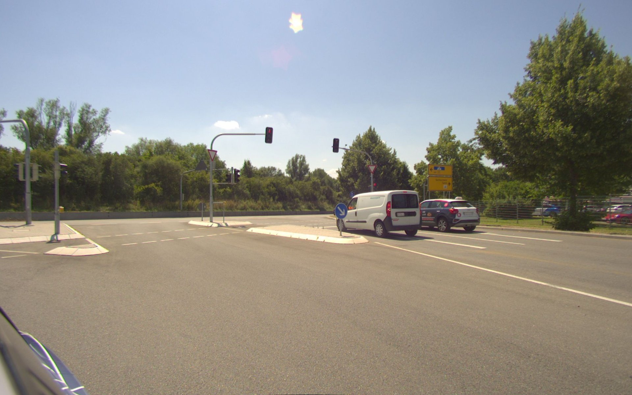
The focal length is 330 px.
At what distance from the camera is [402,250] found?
9.56 metres

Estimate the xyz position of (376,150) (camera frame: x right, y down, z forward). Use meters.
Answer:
(8.16, -5.54, 40.97)

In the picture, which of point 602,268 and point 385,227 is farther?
point 385,227

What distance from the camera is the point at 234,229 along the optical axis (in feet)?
55.1

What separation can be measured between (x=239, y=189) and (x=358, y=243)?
4857cm

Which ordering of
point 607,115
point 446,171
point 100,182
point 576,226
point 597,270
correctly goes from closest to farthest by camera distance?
point 597,270
point 607,115
point 576,226
point 446,171
point 100,182

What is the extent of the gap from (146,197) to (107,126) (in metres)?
14.3

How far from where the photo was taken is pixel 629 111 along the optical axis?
14.0m

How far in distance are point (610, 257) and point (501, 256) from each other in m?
2.27

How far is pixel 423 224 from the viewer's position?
13021mm

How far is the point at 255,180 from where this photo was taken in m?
61.4

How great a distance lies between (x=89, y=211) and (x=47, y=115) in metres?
18.9

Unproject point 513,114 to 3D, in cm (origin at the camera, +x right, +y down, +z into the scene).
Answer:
(957, -376, 1551)

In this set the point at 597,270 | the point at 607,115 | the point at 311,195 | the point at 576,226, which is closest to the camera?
the point at 597,270

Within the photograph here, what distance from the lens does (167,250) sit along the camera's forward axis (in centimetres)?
967

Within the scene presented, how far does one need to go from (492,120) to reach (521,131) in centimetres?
296

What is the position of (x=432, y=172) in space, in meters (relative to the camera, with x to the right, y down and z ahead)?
(8.20, -1.55, 22.26)

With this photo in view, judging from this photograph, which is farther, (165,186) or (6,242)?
(165,186)

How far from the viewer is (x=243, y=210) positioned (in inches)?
2104

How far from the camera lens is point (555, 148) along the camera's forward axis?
47.3 feet

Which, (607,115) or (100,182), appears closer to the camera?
(607,115)

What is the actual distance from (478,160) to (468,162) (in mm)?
1284

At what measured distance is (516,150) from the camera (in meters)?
16.8
